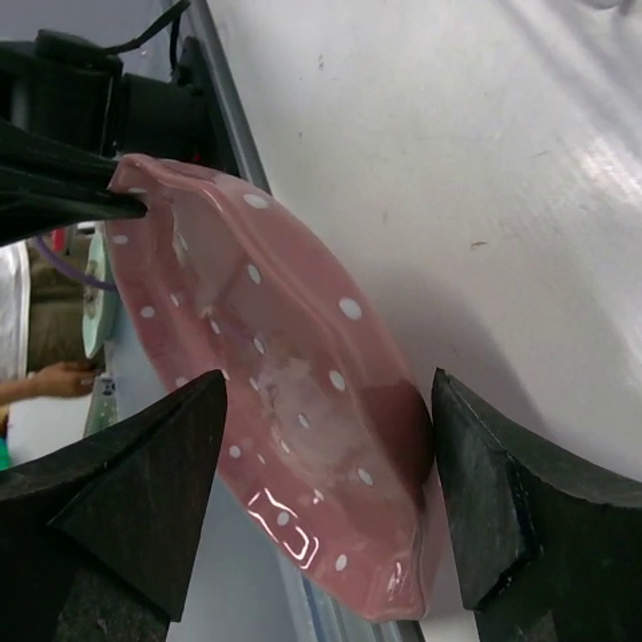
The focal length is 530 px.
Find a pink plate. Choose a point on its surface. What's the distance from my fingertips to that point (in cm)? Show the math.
Where the fingertips would meet: at (326, 383), depth ≈ 14.9 cm
Pink plate: at (232, 288), depth ≈ 18.4 cm
Ahead = object depth - fingertip depth = 18.4 - 14.9 = 3.5 cm
Right of the fingertips ≈ -3.4 cm
Down from the fingertips ≈ -2.9 cm
Distance = sqrt(ahead^2 + right^2 + down^2) = sqrt(3.5^2 + (-3.4)^2 + (-2.9)^2) = 5.7 cm
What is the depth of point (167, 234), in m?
0.202
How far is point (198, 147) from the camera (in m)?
0.434
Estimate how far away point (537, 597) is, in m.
0.069
